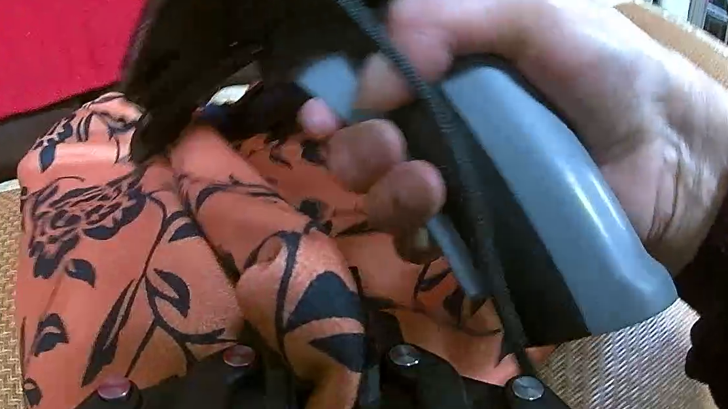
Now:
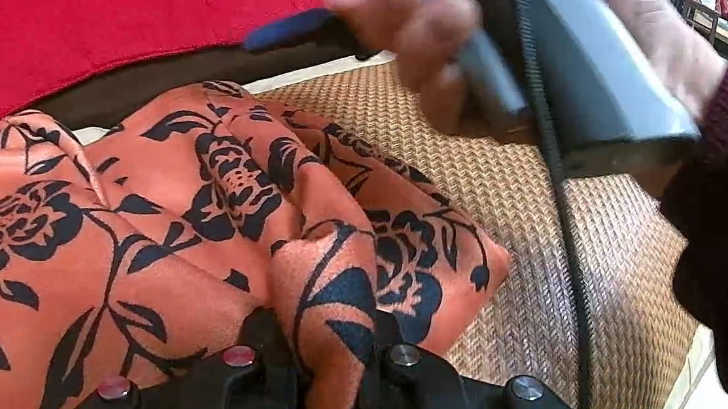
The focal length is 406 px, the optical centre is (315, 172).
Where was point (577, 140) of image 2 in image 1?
moved
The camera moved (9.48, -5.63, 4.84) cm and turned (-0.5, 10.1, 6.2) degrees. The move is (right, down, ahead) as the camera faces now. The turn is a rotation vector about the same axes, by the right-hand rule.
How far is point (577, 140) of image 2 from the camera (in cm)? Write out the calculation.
Match in image 1: it moved, so can't triangulate
Depth ~ 9.1 cm
